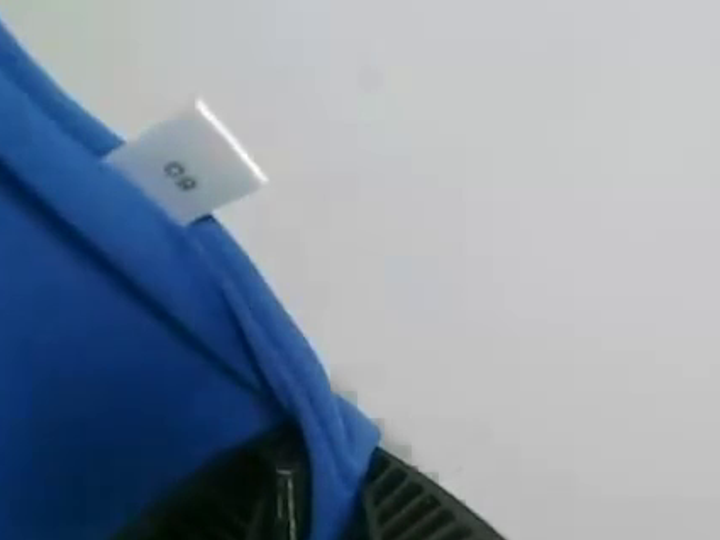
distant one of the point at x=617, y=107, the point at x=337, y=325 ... The point at x=337, y=325
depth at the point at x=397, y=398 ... 415 mm
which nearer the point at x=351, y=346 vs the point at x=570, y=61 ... The point at x=570, y=61
